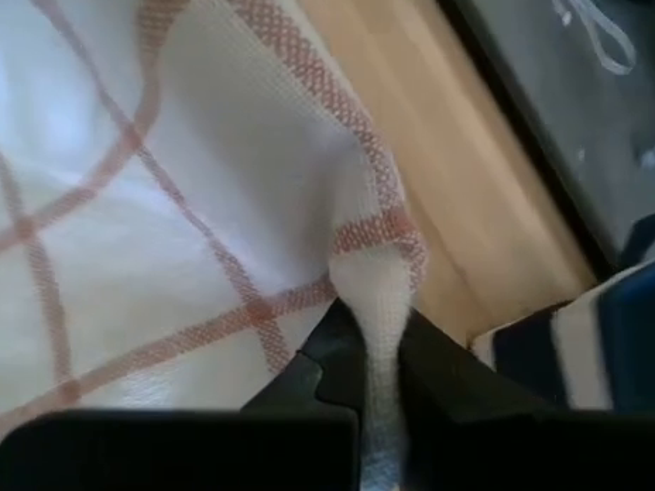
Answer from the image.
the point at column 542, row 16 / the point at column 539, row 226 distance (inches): 72
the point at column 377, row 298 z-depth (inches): 4
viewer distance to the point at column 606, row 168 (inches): 71
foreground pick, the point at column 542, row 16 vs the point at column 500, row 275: point at column 500, row 275
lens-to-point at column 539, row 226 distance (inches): 16
